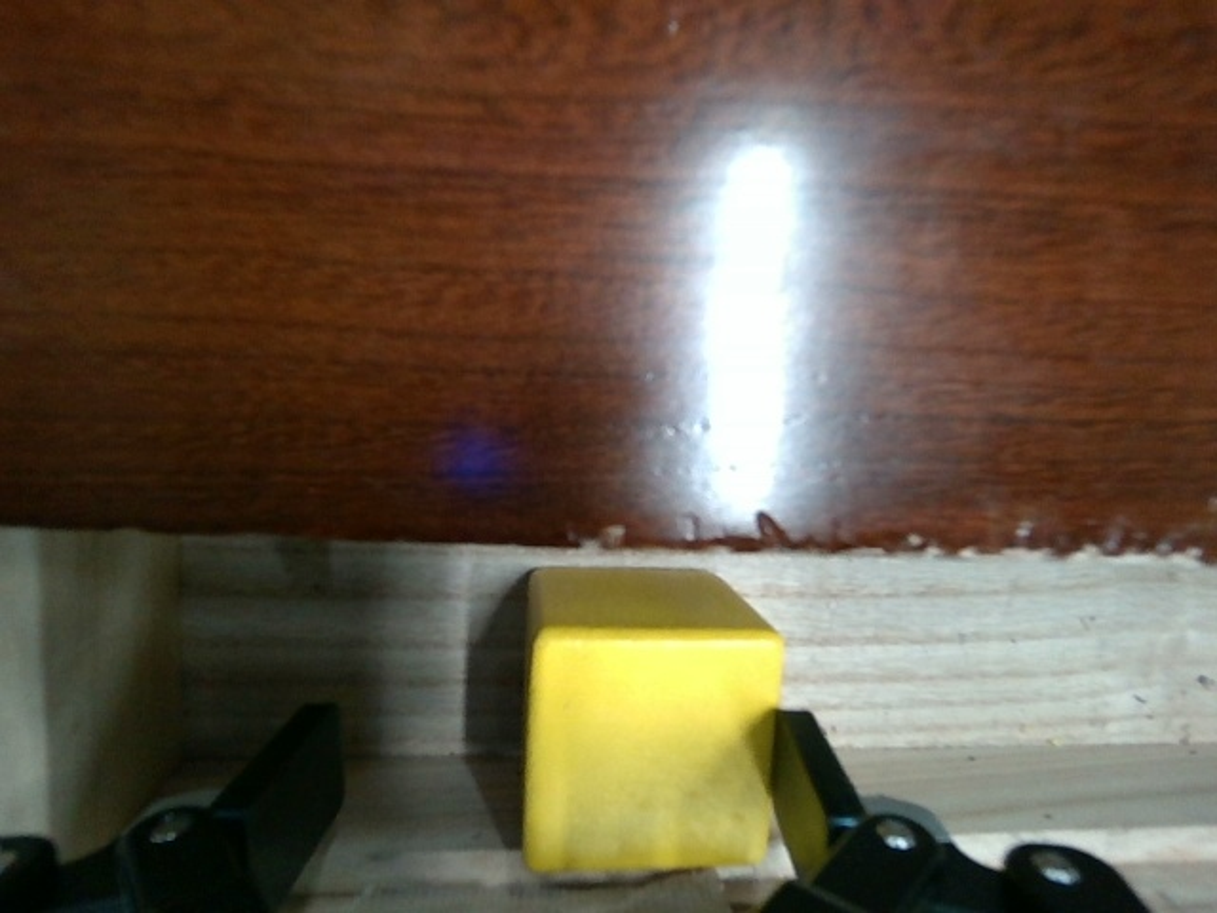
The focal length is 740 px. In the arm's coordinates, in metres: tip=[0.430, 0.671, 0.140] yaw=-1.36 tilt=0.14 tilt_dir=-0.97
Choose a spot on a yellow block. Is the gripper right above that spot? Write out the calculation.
Yellow block: at (653, 664)
Spot straight below the gripper: (564, 727)
Error right in the image ≈ 0.016 m
Error up in the image ≈ 0.022 m
Image right, in the arm's axes = (cos(yaw), sin(yaw)) = (cos(-1.36), sin(-1.36)) = (0.209, -0.978)
Image up, in the arm's axes = (-sin(yaw), cos(yaw)) = (0.978, 0.209)
Move = error right * image right + error up * image up = 0.016 * (0.209, -0.978) + 0.022 * (0.978, 0.209) = (0.025, -0.011) m
Target = tip + move = (0.430, 0.671) + (0.025, -0.011) = (0.455, 0.660) m
Distance to move = sqrt(0.025^2 + (-0.011)^2) = 0.027 m
Lined up (within 0.02 m)? 0.027 >= 0.02, so no
